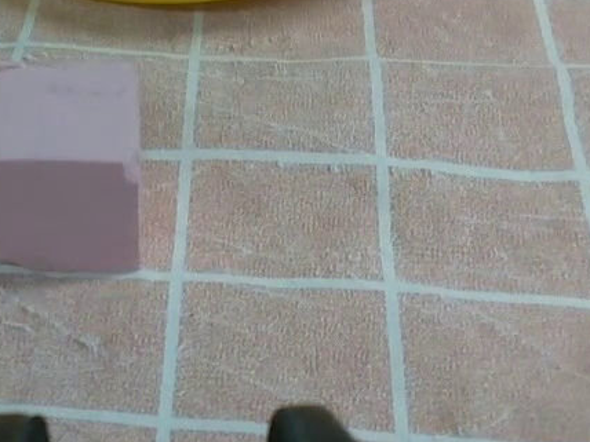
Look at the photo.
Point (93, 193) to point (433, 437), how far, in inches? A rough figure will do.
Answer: 3 inches
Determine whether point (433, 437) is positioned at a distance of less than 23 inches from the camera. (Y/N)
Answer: Y
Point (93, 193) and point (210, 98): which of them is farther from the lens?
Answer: point (210, 98)
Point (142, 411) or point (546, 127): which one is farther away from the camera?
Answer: point (546, 127)
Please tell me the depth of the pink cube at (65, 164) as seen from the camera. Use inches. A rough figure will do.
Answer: 10 inches
